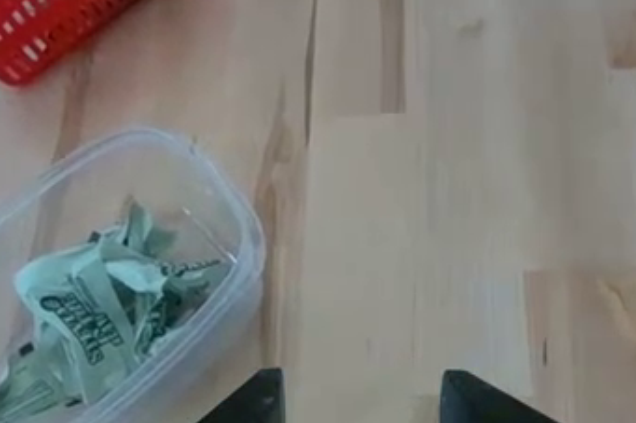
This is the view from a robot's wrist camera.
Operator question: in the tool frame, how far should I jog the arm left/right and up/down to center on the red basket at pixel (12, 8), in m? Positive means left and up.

(0.154, 0.085)

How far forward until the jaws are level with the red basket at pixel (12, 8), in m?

0.219

